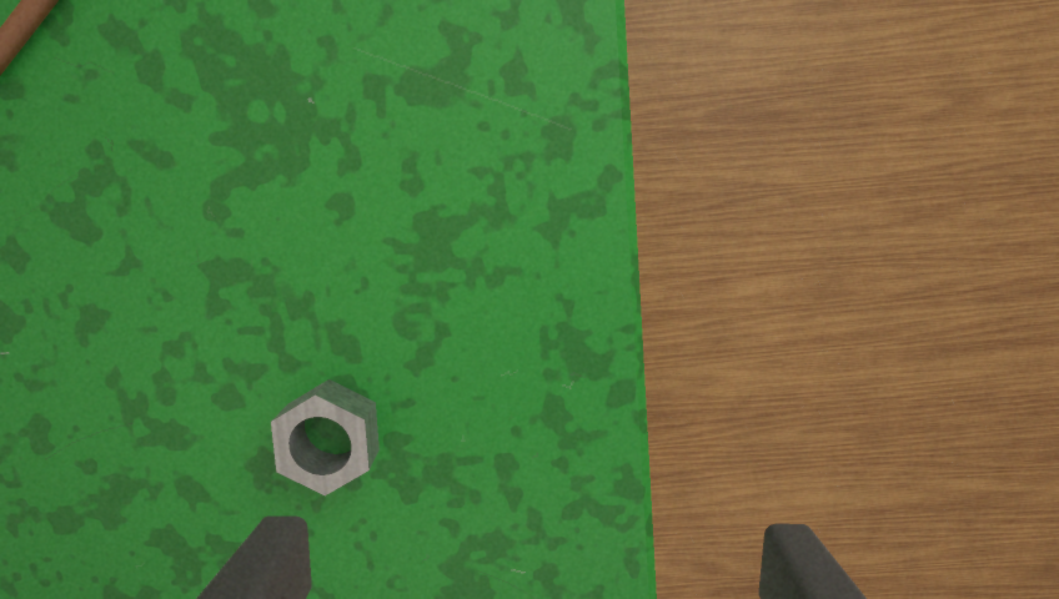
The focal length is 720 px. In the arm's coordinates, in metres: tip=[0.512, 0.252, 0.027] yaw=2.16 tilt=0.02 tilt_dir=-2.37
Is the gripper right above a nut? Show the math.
Nut: pixel (315, 461)
Going straight down, the gripper lands at: (537, 425)
Error right in the image ≈ -0.048 m
Error up in the image ≈ -0.007 m
Image right, in the arm's axes = (cos(yaw), sin(yaw)) = (cos(2.16), sin(2.16)) = (-0.556, 0.831)
Image up, in the arm's axes = (-sin(yaw), cos(yaw)) = (-0.831, -0.556)
Move = error right * image right + error up * image up = -0.048 * (-0.556, 0.831) + (-0.007) * (-0.831, -0.556) = (0.033, -0.036) m
Target = tip + move = (0.512, 0.252) + (0.033, -0.036) = (0.545, 0.216) m
Distance to move = sqrt(0.033^2 + (-0.036)^2) = 0.049 m
Lined up (within 0.02 m)? 0.049 >= 0.02, so no
